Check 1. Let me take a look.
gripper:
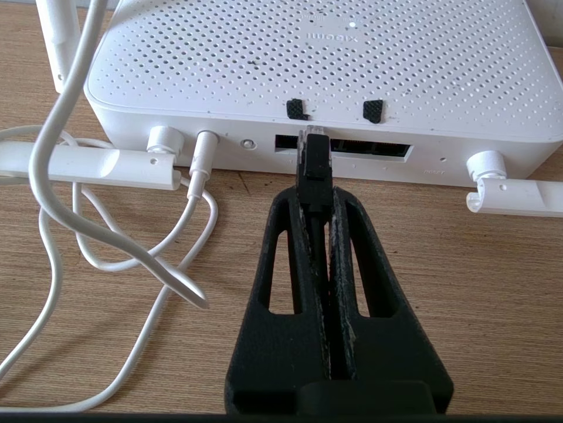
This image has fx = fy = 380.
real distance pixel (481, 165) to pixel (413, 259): 5 centimetres
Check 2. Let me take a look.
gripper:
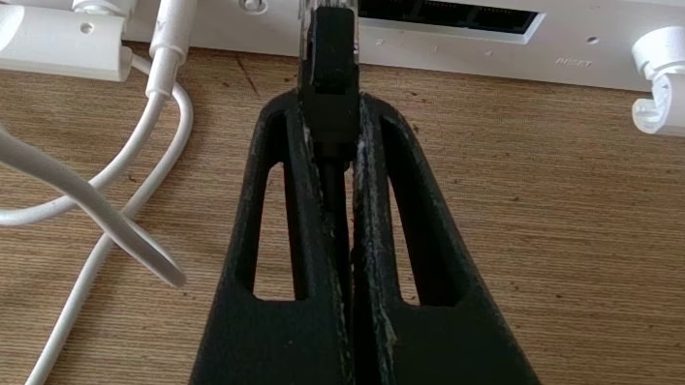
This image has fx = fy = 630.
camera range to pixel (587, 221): 16 centimetres
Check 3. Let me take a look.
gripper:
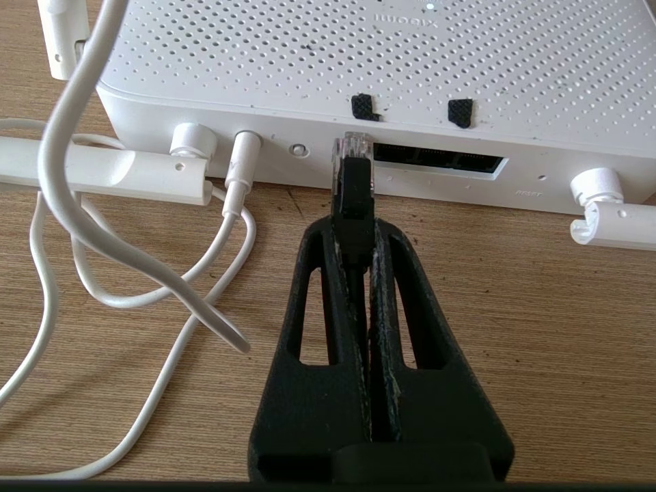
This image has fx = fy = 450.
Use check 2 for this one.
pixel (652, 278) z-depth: 16 centimetres
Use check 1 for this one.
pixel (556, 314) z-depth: 15 centimetres
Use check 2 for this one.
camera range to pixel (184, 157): 15 centimetres
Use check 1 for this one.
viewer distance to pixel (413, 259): 16 centimetres
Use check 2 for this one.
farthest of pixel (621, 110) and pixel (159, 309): pixel (621, 110)
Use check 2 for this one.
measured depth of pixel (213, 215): 15 centimetres
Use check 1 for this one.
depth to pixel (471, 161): 16 centimetres
